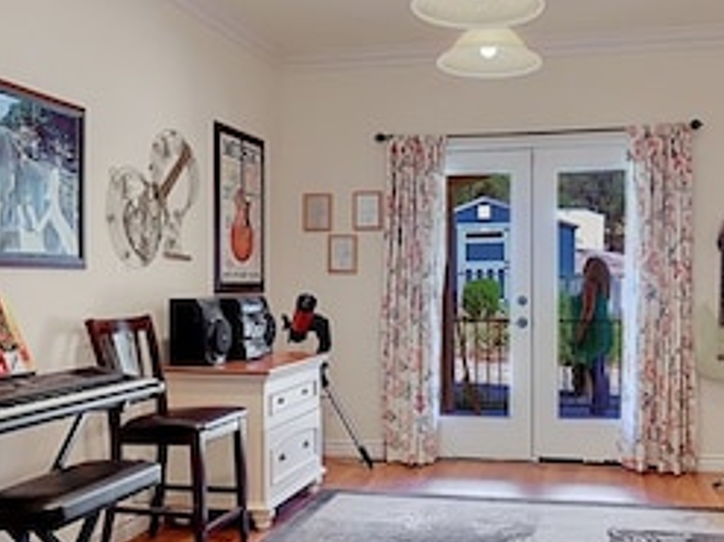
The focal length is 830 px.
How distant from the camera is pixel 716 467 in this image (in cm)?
488

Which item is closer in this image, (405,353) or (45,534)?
(45,534)

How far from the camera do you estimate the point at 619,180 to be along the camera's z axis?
5.18m

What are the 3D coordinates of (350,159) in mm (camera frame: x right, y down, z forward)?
(-54, -739, 5623)

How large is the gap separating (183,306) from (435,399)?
1.88 m

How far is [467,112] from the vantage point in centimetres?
538

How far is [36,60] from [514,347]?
328 cm

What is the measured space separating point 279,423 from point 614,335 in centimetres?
228

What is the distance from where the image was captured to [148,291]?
165 inches

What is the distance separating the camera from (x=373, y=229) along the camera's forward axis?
219 inches

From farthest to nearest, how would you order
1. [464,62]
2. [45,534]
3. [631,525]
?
1. [631,525]
2. [464,62]
3. [45,534]

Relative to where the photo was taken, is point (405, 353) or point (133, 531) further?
point (405, 353)

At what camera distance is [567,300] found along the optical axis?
5.26m

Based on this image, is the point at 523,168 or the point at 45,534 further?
the point at 523,168

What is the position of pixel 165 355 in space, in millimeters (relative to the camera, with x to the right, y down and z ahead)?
(-970, 435, 4298)

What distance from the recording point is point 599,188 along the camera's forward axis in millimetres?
5207

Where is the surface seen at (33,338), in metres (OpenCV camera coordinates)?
(-1.25, 0.27, 3.34)

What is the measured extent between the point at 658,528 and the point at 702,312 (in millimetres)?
1689

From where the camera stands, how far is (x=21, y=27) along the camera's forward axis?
3270 millimetres

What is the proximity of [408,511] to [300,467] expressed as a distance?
2.07 feet

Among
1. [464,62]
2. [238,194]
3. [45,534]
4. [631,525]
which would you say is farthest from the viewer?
[238,194]

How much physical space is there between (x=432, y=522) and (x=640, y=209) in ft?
7.70

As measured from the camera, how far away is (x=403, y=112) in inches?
217
